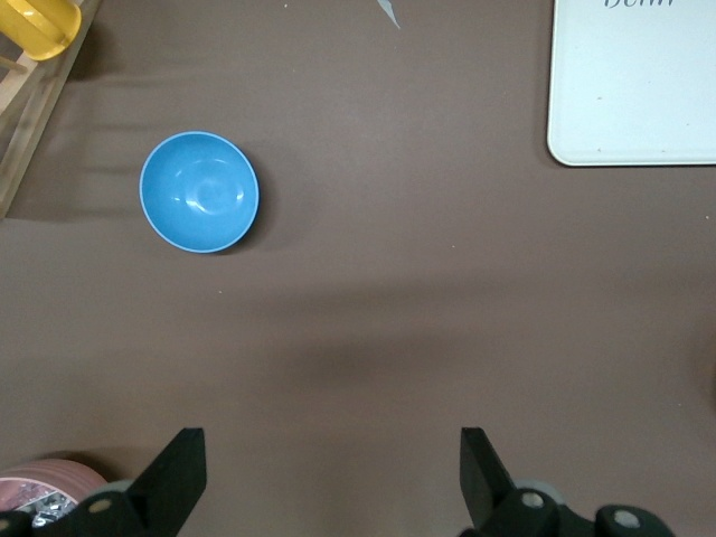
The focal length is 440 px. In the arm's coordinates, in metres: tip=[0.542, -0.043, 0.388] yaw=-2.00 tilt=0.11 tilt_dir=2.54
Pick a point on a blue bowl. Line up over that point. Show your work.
Blue bowl: at (197, 181)
Going straight down, the gripper lands at: (359, 261)
Offset right in the image ≈ -0.192 m
Offset up in the image ≈ 0.102 m
Image right, in the arm's axes = (cos(yaw), sin(yaw)) = (cos(-2.00), sin(-2.00)) = (-0.416, -0.909)
Image up, in the arm's axes = (-sin(yaw), cos(yaw)) = (0.909, -0.416)
Move = offset right · image right + offset up · image up = -0.192 · (-0.416, -0.909) + 0.102 · (0.909, -0.416) = (0.173, 0.132) m
Target = tip + move = (0.542, -0.043) + (0.173, 0.132) = (0.715, 0.089) m
Distance to move = √(0.173² + 0.132²) = 0.218 m
Lined up already (within 0.02 m)? 0.218 ≥ 0.02, so no
